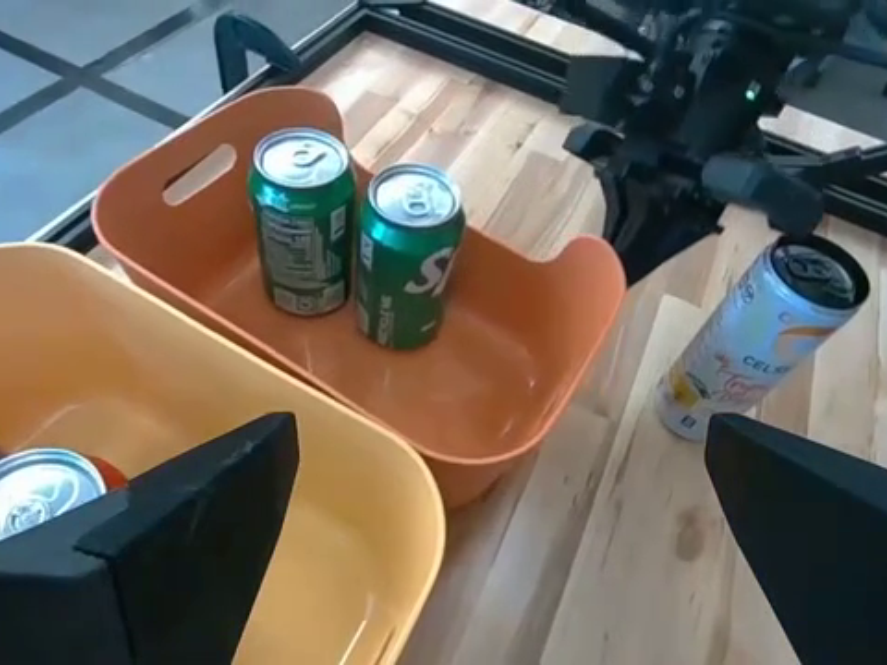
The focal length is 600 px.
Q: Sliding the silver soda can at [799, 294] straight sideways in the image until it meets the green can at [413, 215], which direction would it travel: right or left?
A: Left
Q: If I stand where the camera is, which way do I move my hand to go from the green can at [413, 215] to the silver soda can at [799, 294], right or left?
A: Right
